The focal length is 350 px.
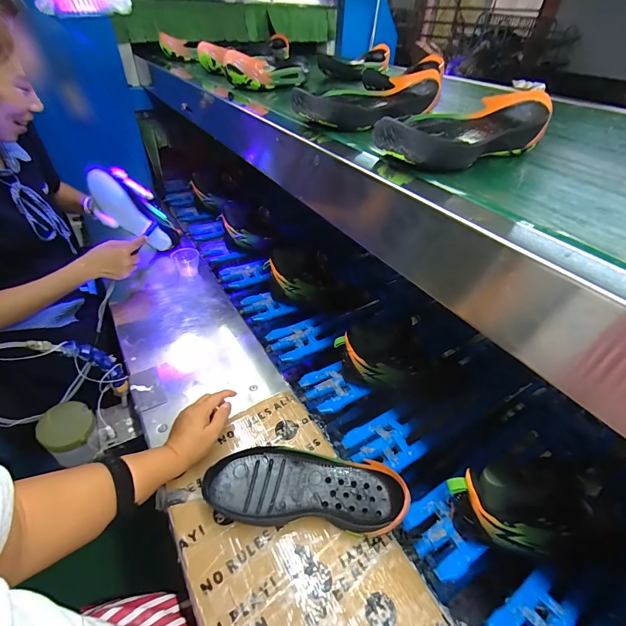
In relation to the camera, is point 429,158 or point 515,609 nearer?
point 429,158

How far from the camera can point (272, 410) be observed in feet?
1.86

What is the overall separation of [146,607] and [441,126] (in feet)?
2.22

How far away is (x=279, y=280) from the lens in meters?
0.81

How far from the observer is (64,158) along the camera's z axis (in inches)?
43.62

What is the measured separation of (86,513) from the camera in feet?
1.15

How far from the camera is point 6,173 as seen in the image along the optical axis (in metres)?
0.67

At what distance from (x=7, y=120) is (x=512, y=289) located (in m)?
0.92

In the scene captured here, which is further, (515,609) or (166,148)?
(166,148)

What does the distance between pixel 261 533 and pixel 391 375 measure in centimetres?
32.7

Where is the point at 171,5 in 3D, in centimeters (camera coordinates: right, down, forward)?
(-39.6, -86.1, 97.0)

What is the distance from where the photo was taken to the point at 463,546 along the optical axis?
473mm

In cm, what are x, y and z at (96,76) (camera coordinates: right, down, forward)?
(-50.2, -54.8, 80.5)

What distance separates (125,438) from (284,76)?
75.0 cm

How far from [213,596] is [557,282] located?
69.0cm

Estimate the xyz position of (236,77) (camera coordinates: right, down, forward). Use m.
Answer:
(-0.141, -0.437, 0.643)

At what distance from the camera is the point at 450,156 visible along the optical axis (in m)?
0.34

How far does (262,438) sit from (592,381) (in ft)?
1.61

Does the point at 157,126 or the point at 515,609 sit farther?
the point at 157,126

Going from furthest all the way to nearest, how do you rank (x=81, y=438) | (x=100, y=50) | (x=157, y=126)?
1. (x=157, y=126)
2. (x=100, y=50)
3. (x=81, y=438)

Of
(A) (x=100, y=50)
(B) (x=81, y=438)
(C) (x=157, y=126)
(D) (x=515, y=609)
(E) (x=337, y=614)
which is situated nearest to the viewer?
(E) (x=337, y=614)

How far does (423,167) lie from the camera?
34.5cm

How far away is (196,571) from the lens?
403mm
